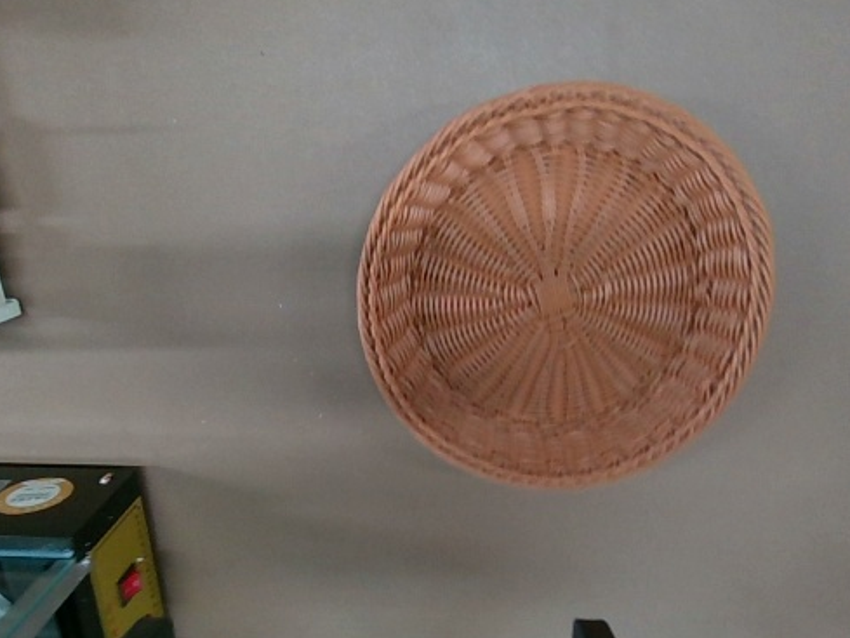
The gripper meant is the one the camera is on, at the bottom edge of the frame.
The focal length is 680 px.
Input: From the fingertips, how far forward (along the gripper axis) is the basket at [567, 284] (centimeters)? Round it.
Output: 37 centimeters.
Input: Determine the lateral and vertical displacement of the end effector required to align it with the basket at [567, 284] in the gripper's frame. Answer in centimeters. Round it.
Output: Right 12 centimeters; up 9 centimeters.
